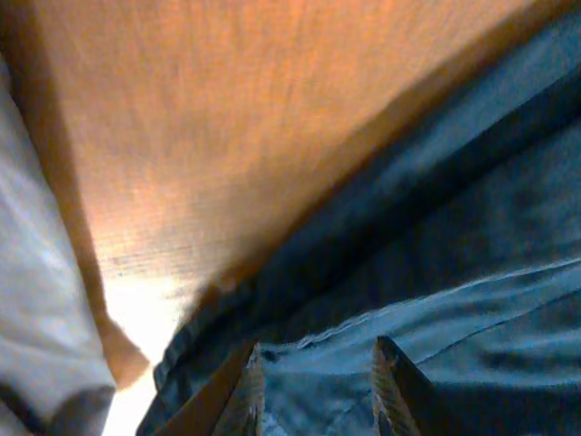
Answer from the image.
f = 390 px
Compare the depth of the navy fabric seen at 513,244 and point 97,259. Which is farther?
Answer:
point 97,259
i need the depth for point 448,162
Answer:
about 0.137m
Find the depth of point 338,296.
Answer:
about 0.148m
